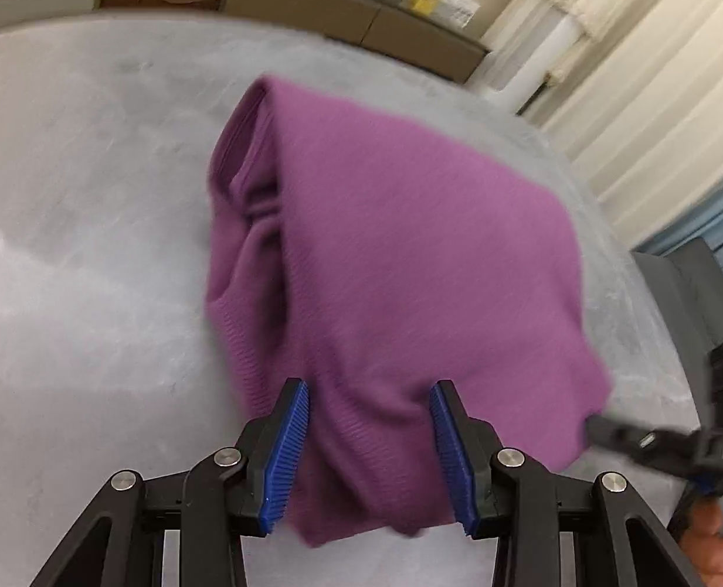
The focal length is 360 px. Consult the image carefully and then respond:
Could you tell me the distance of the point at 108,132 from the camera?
0.567 ft

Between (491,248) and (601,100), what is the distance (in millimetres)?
1715

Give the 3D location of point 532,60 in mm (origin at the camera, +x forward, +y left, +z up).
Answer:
(1247, -765, 1055)

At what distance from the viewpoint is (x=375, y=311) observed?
0.375 ft

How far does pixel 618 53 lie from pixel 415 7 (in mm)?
940

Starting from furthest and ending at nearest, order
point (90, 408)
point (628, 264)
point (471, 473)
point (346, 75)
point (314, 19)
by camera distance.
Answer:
1. point (314, 19)
2. point (628, 264)
3. point (346, 75)
4. point (90, 408)
5. point (471, 473)

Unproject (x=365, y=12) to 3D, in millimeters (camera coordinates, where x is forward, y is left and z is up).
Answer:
(1021, -8, 1025)

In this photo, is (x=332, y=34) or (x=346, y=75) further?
(x=332, y=34)

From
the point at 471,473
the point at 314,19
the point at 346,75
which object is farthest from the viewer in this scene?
the point at 314,19

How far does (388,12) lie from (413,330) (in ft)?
4.61

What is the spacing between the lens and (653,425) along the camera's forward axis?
0.29m

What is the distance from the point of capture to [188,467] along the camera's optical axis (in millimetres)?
117

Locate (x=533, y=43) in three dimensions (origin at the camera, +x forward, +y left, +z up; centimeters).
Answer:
(117.9, -75.7, 110.9)

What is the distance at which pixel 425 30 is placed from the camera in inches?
44.71

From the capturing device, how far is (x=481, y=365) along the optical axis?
12.3 cm

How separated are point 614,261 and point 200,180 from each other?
0.53 m

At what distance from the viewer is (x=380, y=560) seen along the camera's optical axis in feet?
0.42

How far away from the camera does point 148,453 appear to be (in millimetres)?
112

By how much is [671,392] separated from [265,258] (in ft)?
1.76

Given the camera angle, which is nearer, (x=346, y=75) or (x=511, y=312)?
(x=511, y=312)

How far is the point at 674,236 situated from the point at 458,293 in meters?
1.62

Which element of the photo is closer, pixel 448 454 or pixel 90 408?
pixel 448 454

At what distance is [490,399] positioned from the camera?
12.1 centimetres
